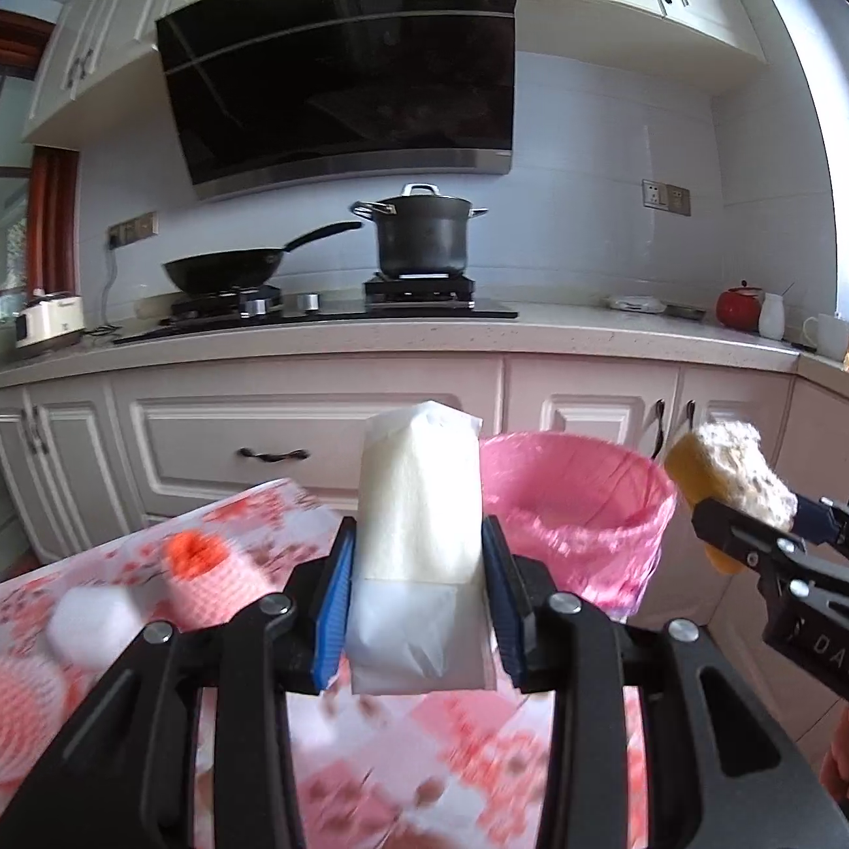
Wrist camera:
> Imagine walking toward the camera from a point far beyond both objects along its line of sight. Which would you reach second, the white paper packet at <420, 626> or the wok?
the white paper packet
> Suppose a bug flipped the camera feed horizontally. Would the white paper packet at <420, 626> then show up to the left or right of the wok?
left
> If the white paper packet at <420, 626> rolls and bumps the wok, does the wok get pushed left or right as the camera sees it?
left
> Suppose you tipped the photo onto its side so its top edge faced right. Which of the wok or the white paper packet at <420, 626> would sit nearer the left edge?
the white paper packet
